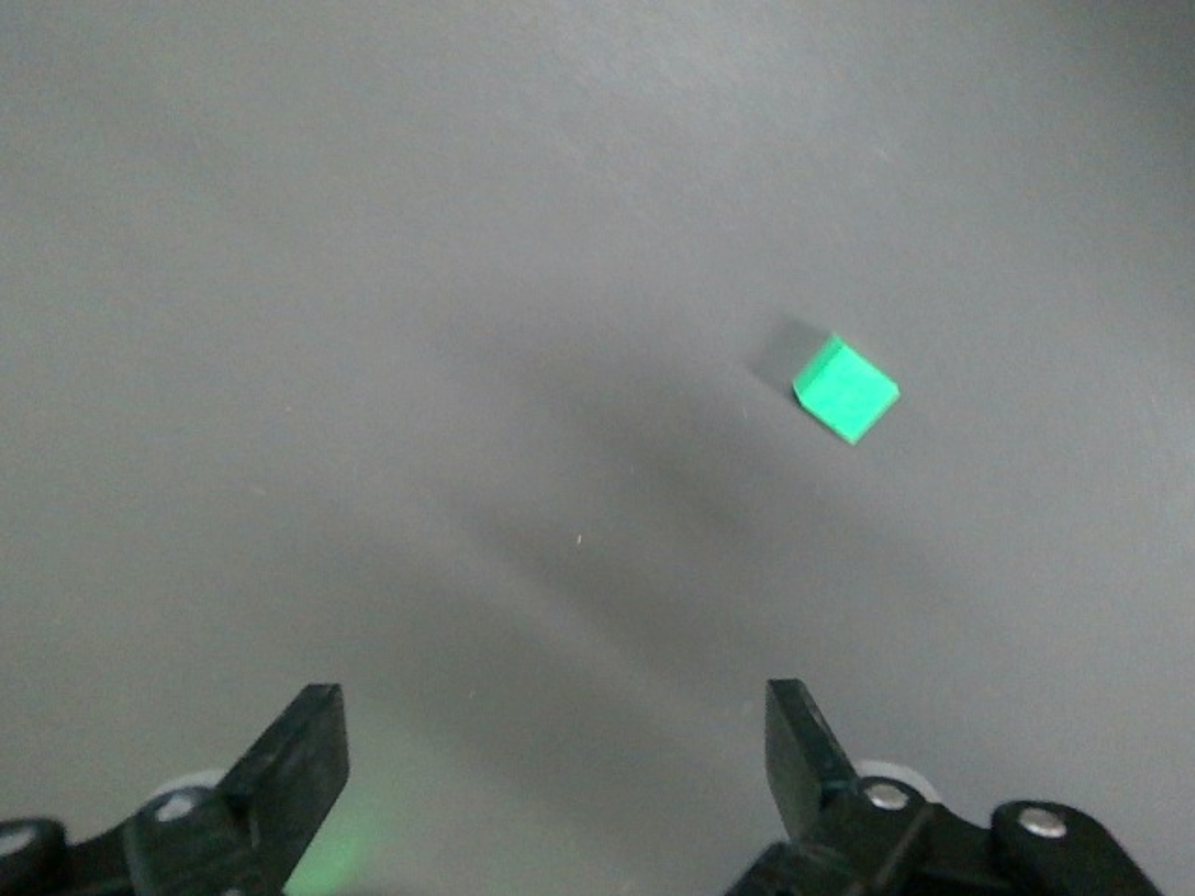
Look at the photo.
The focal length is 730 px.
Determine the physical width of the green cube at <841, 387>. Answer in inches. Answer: around 1.9 inches
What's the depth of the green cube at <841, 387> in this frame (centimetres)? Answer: around 38.5 centimetres
